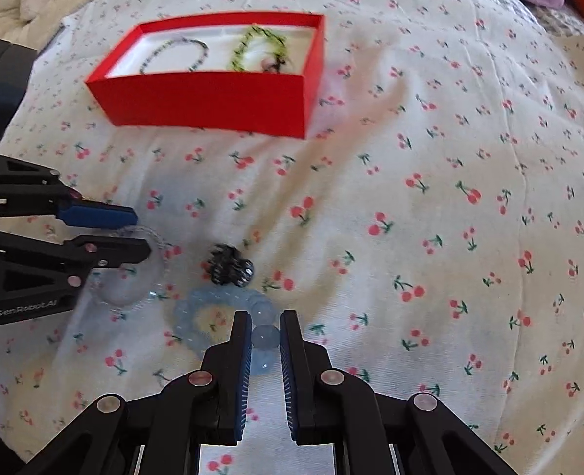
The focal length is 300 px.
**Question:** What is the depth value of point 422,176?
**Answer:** ~179 mm

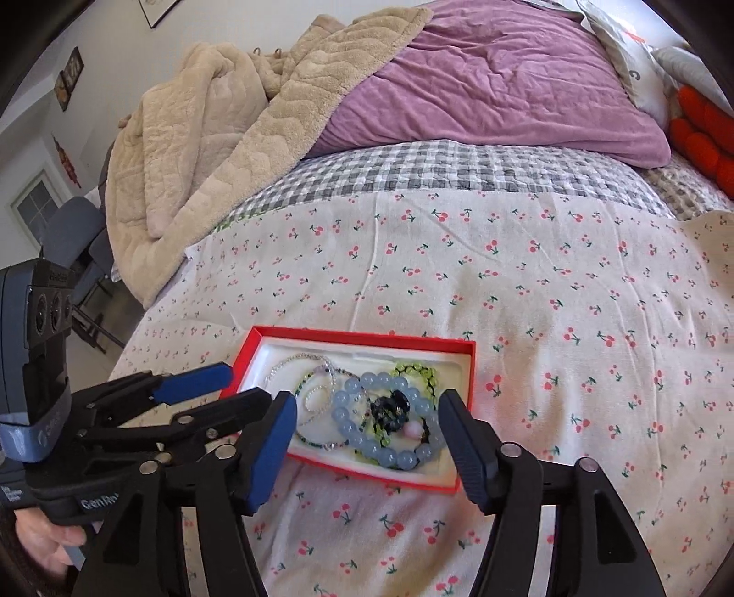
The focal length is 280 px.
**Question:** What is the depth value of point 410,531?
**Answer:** ~146 mm

